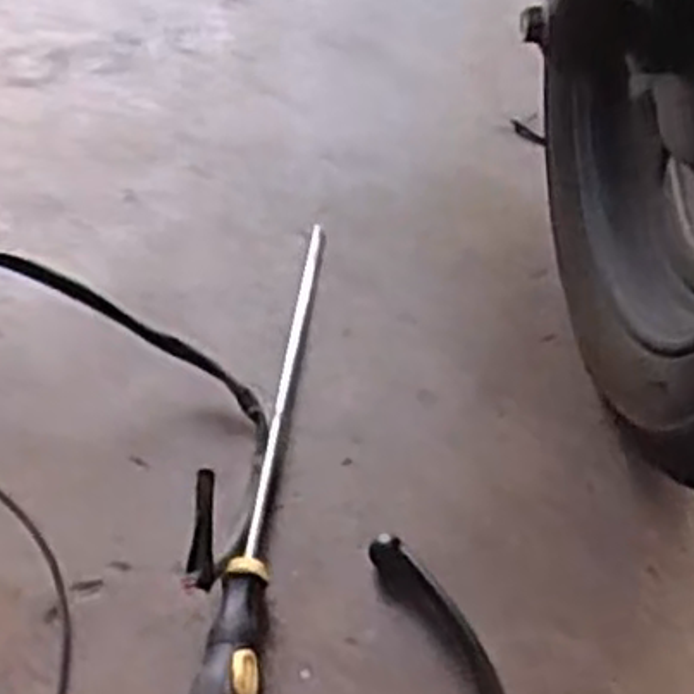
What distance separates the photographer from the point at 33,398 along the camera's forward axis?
0.629 m

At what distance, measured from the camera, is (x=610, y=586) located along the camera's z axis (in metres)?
0.552

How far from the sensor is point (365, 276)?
68.9 cm

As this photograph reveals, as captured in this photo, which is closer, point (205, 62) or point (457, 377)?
point (457, 377)

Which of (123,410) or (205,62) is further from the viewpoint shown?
(205,62)

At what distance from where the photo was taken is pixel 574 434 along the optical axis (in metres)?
0.613

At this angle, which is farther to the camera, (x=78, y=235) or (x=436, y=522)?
(x=78, y=235)

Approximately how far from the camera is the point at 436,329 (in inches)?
26.12

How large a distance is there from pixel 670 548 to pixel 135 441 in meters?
0.276

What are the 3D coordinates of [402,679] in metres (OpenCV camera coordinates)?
(0.025, 0.150, 0.525)

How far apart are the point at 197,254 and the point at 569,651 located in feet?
1.042

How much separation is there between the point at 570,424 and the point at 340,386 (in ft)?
0.412

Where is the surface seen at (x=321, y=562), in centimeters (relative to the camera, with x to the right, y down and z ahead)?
(-1.2, 10.4, 56.4)

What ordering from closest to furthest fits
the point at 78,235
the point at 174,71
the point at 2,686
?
the point at 2,686 → the point at 78,235 → the point at 174,71

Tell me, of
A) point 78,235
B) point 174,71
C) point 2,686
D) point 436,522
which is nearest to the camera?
point 2,686

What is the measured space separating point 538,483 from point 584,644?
93 mm

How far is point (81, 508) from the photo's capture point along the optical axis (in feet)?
1.919

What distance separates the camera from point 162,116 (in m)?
0.777

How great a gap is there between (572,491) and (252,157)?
30.6 centimetres

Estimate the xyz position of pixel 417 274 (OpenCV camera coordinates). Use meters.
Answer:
(0.042, -0.042, 0.689)

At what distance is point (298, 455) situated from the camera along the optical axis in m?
0.603

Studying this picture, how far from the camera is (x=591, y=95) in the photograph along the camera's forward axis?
0.575 meters

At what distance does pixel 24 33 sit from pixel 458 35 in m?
0.302
